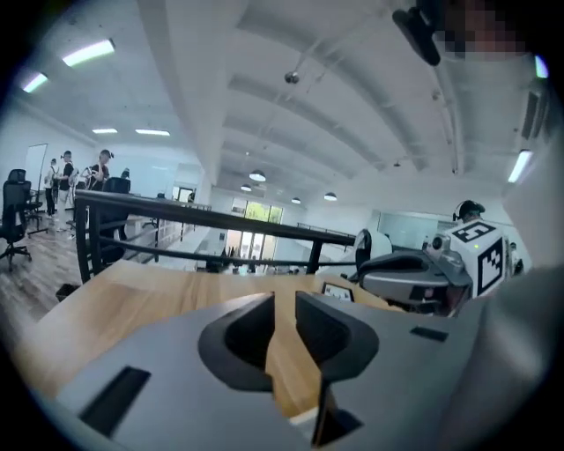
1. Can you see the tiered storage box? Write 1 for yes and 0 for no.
0
